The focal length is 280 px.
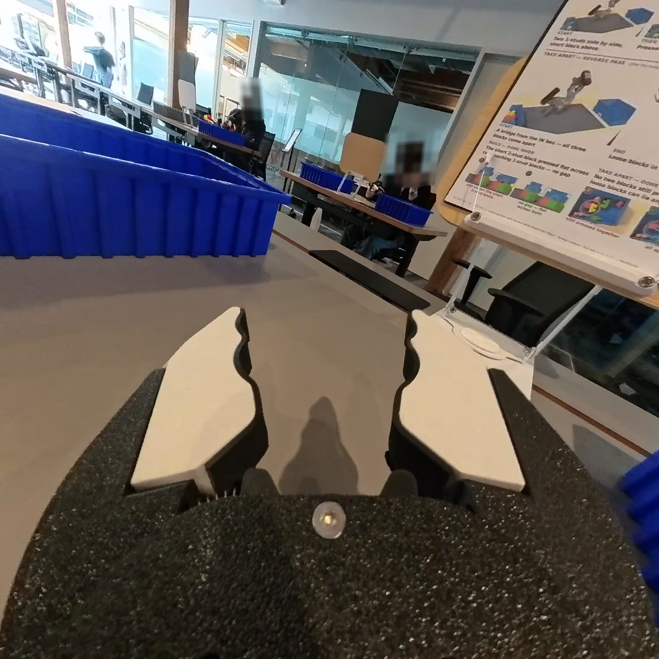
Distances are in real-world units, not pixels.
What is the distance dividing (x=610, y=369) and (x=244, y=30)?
725.3cm

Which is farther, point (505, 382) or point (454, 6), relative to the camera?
point (454, 6)

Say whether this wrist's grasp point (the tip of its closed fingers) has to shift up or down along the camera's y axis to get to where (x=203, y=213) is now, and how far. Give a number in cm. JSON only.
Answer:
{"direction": "up", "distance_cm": 13.8}

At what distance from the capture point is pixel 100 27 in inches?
173.99

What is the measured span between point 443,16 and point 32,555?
4.780 meters

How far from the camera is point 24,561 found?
0.048m

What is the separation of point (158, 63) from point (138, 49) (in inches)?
20.41

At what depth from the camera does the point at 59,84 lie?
425.6 centimetres

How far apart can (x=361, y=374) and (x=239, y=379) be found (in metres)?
0.207

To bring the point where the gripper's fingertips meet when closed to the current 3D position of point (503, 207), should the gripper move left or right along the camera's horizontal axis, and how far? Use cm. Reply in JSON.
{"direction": "right", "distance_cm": 23.4}

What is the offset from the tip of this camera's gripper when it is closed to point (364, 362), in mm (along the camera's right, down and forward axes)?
(39, 46, 155)

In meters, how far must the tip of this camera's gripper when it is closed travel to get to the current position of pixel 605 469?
0.345

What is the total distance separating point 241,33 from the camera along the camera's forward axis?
190.11 inches

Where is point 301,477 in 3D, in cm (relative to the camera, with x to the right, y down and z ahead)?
(-1.7, 9.2, 17.1)

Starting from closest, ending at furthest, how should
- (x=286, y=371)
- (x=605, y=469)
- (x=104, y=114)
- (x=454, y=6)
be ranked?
(x=286, y=371), (x=605, y=469), (x=454, y=6), (x=104, y=114)

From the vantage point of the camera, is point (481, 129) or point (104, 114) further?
point (104, 114)

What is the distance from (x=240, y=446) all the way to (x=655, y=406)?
11.291ft

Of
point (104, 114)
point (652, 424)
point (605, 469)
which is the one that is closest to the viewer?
point (605, 469)

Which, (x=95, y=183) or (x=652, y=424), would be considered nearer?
(x=95, y=183)

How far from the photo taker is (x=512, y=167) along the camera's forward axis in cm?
36.7

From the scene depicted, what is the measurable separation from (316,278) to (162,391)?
394mm

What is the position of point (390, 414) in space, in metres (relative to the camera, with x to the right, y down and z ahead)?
(0.054, 0.075, 0.244)

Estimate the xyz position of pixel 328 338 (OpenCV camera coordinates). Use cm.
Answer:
(-0.1, 1.1, 31.4)

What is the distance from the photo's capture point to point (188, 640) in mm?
37

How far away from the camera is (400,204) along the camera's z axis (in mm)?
1723

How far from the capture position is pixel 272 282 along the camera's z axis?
0.390 metres

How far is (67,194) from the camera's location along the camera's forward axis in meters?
0.255
